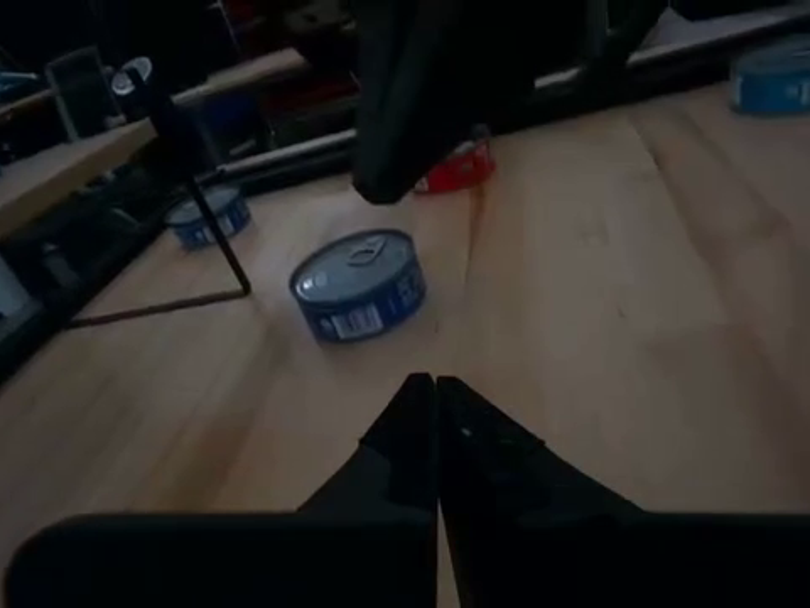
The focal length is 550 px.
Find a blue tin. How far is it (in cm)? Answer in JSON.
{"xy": [356, 281], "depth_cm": 33.3}
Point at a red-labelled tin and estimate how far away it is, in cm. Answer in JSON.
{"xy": [464, 169], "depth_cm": 47.5}
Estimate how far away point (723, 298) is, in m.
0.27
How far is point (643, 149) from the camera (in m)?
0.44
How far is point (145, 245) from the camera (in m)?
0.62
